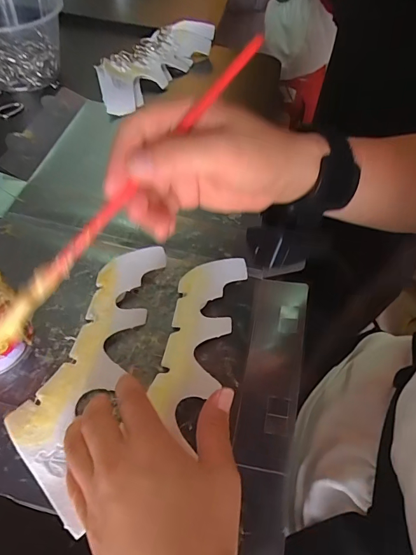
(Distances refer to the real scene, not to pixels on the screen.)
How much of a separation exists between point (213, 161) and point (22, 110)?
40.0 centimetres

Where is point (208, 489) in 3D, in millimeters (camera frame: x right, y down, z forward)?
(0, 106, 188)

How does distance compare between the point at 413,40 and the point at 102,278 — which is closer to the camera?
the point at 102,278

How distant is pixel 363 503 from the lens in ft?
0.916

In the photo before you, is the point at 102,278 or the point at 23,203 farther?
the point at 23,203

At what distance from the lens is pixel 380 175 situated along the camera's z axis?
10.41 inches

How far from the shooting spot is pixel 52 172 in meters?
0.424

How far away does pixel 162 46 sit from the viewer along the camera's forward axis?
552 mm

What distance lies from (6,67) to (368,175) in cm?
48.8

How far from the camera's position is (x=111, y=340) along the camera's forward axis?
0.312m

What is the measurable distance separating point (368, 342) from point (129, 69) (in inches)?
18.23

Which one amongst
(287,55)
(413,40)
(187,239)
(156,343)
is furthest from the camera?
(287,55)

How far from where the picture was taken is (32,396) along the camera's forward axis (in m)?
0.284

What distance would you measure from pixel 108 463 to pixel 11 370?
14.1 centimetres

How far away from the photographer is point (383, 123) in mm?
924

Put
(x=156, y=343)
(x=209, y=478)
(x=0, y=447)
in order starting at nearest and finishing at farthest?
(x=209, y=478) < (x=0, y=447) < (x=156, y=343)

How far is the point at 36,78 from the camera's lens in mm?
503

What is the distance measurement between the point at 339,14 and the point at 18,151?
0.511m

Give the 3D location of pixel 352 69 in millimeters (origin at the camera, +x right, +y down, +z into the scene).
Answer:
(276, -399, 717)

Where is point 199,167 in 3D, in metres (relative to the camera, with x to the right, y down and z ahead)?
(-0.005, -0.059, 0.203)

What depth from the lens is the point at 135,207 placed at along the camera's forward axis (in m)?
0.210

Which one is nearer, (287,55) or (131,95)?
(131,95)

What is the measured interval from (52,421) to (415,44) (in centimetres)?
80.7
